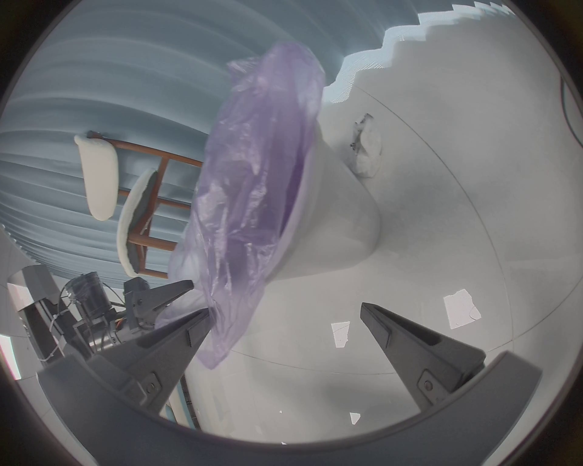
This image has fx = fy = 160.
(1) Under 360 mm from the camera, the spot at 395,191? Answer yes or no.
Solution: yes
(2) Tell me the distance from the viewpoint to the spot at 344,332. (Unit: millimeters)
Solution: 273 mm
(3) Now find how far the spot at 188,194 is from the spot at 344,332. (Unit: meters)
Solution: 0.881 m
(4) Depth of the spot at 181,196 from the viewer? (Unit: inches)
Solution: 27.8 in
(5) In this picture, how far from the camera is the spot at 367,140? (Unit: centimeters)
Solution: 23.6 cm
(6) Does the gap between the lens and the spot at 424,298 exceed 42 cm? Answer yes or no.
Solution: no
